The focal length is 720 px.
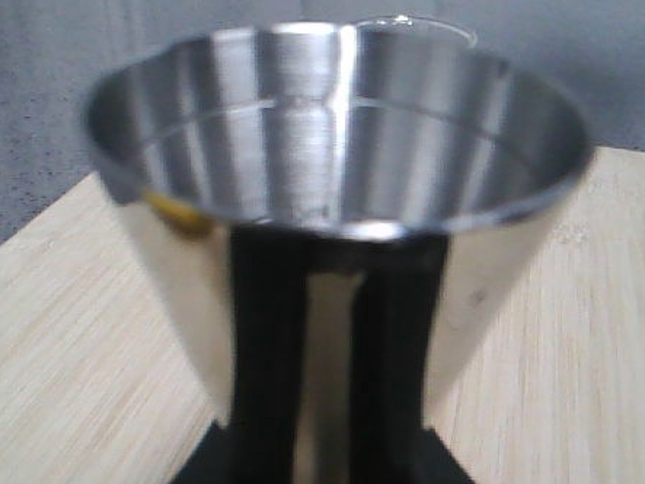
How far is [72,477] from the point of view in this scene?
0.171 m

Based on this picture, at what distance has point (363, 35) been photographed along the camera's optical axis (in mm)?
106

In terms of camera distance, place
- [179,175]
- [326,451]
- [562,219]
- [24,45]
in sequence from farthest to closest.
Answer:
[24,45] → [562,219] → [179,175] → [326,451]

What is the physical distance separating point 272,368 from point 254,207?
0.045 meters

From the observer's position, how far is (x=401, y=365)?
0.228ft

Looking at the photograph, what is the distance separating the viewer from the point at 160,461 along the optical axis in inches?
6.90

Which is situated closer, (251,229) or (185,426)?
(251,229)

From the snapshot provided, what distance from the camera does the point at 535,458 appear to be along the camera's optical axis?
180 millimetres

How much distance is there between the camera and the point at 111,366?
203 millimetres

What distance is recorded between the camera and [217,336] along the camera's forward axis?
6.8cm

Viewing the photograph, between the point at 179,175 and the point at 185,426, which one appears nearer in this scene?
the point at 179,175

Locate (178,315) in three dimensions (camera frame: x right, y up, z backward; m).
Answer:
(-0.015, -0.008, -0.074)

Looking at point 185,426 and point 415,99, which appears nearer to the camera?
point 415,99

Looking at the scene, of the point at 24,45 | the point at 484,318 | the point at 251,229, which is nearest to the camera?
the point at 251,229

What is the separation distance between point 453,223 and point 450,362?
1.9 cm

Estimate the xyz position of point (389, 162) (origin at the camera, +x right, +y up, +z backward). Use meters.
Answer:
(0.010, 0.012, -0.111)

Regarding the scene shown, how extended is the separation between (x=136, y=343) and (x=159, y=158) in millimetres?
127

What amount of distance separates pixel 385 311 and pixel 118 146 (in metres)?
0.042

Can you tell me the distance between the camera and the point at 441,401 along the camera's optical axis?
19.5 centimetres

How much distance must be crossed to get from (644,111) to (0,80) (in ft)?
1.247

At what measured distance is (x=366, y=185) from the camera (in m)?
0.113

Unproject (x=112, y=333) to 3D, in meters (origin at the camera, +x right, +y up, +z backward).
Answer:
(-0.063, -0.027, -0.215)
